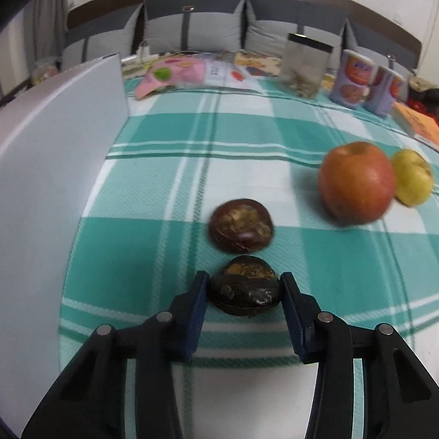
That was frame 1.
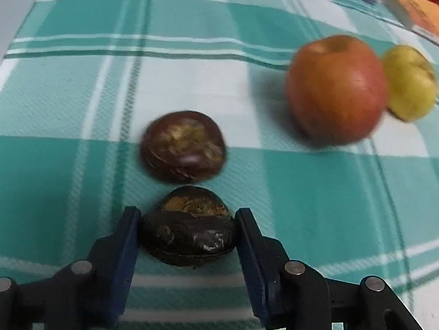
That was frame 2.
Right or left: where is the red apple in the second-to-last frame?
Right
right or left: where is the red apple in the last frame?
Right
